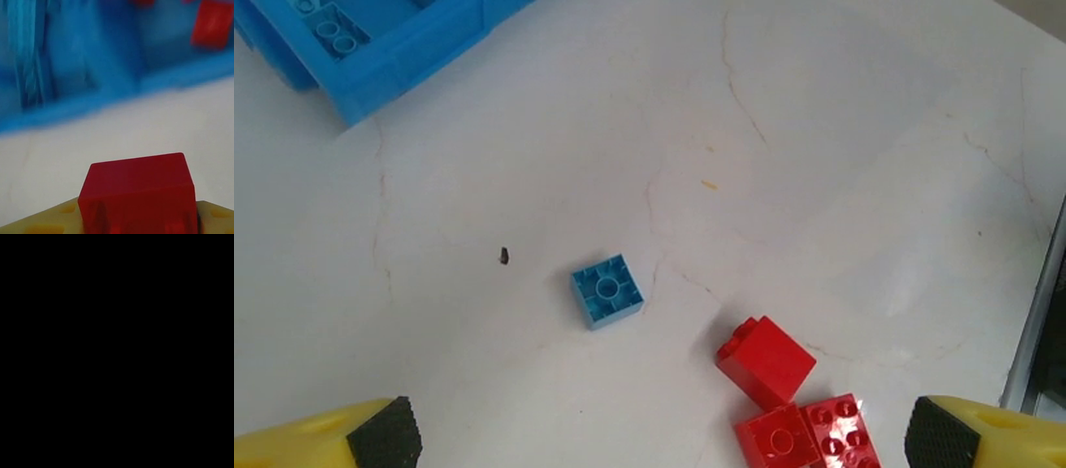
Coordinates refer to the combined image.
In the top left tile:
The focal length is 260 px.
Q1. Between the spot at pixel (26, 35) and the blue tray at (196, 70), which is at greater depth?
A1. the spot at pixel (26, 35)

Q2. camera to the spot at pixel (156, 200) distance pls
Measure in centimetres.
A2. about 7.1 centimeters

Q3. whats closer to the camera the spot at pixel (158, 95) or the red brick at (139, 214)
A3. the red brick at (139, 214)

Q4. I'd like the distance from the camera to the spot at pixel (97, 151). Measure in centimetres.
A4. about 29.0 centimeters

